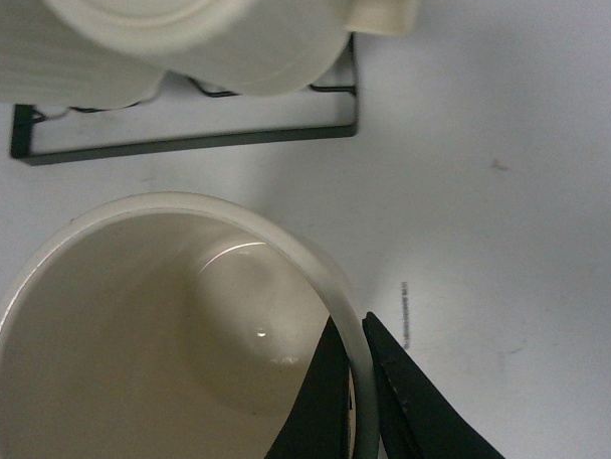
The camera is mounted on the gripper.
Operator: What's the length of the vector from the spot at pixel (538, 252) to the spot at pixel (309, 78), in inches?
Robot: Roughly 5.7 in in a straight line.
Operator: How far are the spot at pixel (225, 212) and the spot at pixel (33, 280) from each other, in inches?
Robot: Estimated: 1.9 in.
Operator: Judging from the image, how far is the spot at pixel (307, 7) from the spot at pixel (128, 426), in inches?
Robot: It's about 5.4 in.
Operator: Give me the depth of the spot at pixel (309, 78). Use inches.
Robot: 6.6 in or so.
